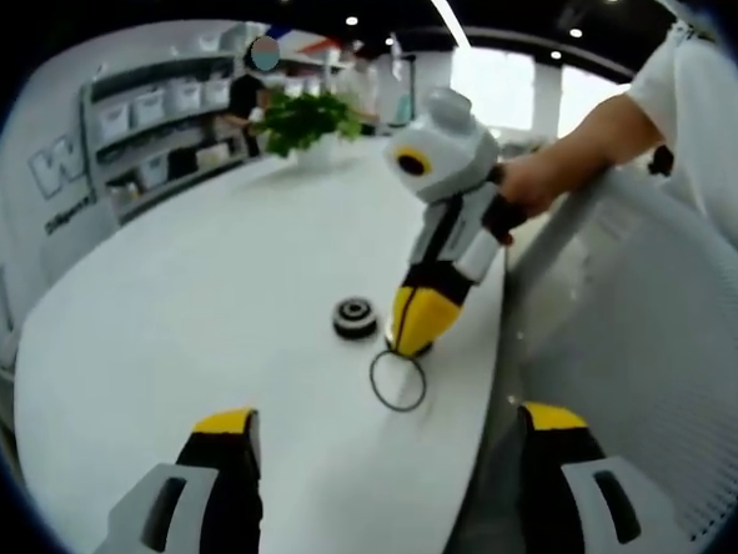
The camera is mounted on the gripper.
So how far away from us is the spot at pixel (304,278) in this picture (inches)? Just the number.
12.8
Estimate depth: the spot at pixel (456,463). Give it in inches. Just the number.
5.5
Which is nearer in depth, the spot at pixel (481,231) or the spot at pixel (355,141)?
spot at pixel (481,231)
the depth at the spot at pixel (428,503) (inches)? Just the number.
4.7
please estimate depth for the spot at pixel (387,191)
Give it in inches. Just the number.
23.6
